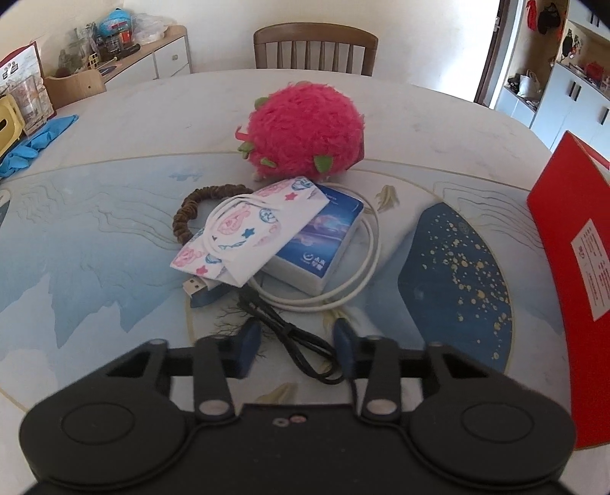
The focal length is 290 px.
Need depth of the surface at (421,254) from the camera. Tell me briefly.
I'd say 20.3 cm.
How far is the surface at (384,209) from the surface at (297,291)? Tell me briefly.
Approximately 10.8 cm.
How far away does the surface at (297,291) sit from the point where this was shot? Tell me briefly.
It's about 18.0 cm away.
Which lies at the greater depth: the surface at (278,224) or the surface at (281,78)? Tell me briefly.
The surface at (281,78) is the farther one.
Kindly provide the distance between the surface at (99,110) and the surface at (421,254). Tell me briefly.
Approximately 59.1 cm.
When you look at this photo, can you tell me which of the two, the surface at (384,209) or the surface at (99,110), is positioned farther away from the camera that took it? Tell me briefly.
I think the surface at (99,110).
